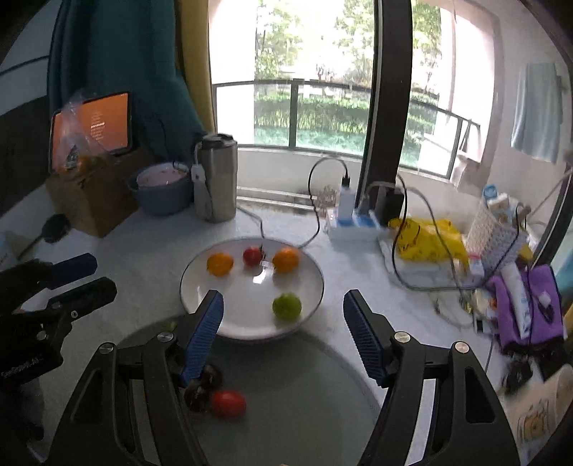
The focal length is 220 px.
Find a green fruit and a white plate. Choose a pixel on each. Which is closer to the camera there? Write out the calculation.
Green fruit: pixel (287, 306), depth ≈ 22.8 cm
White plate: pixel (247, 290), depth ≈ 27.8 cm
Compare the depths: 22.8 < 27.8
Closer: green fruit
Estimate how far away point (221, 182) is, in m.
0.373
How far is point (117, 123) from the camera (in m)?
0.373
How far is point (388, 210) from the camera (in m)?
0.358
